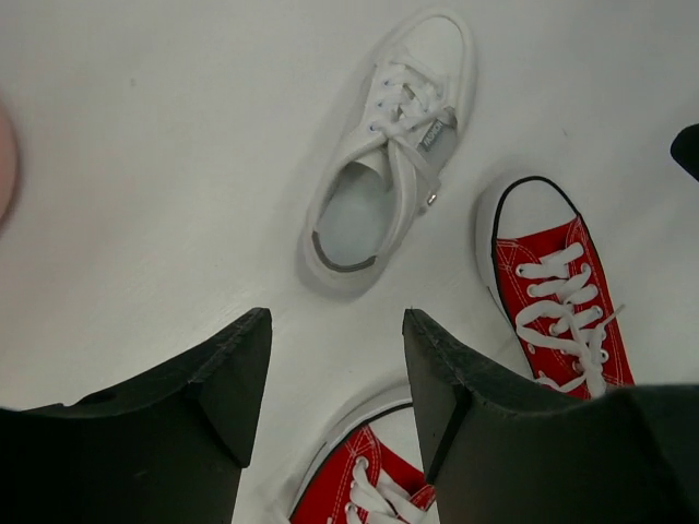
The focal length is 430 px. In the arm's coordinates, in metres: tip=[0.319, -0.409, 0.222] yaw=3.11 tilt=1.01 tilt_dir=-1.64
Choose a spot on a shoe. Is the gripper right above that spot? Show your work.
Shoe: at (540, 266)
Where the gripper would land: (333, 317)
Gap right in the picture ~ 0.148 m
Gap up in the picture ~ 0.034 m
Picture right, in the arm's axes = (cos(yaw), sin(yaw)) = (cos(3.11), sin(3.11)) = (-1.000, 0.032)
Picture up, in the arm's axes = (-sin(yaw), cos(yaw)) = (-0.032, -1.000)
Move = gap right * picture right + gap up * picture up = 0.148 * (-1.000, 0.032) + 0.034 * (-0.032, -1.000) = (-0.149, -0.029) m
Goal = tip + move = (0.319, -0.409) + (-0.149, -0.029) = (0.170, -0.438) m
Length of the move = sqrt((-0.149)**2 + (-0.029)**2) = 0.152 m
Lined up (within 0.02 m)? 0.152 >= 0.02, so no
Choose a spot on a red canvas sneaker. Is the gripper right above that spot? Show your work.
Red canvas sneaker: at (365, 479)
Where the gripper would land: (333, 317)
Gap right in the picture ~ 0.022 m
Gap up in the picture ~ -0.113 m
Picture right, in the arm's axes = (cos(yaw), sin(yaw)) = (cos(3.11), sin(3.11)) = (-1.000, 0.032)
Picture up, in the arm's axes = (-sin(yaw), cos(yaw)) = (-0.032, -1.000)
Move = gap right * picture right + gap up * picture up = 0.022 * (-1.000, 0.032) + (-0.113) * (-0.032, -1.000) = (-0.018, 0.114) m
Goal = tip + move = (0.319, -0.409) + (-0.018, 0.114) = (0.301, -0.295) m
Length of the move = sqrt((-0.018)**2 + 0.114**2) = 0.115 m
Lined up (within 0.02 m)? 0.115 >= 0.02, so no
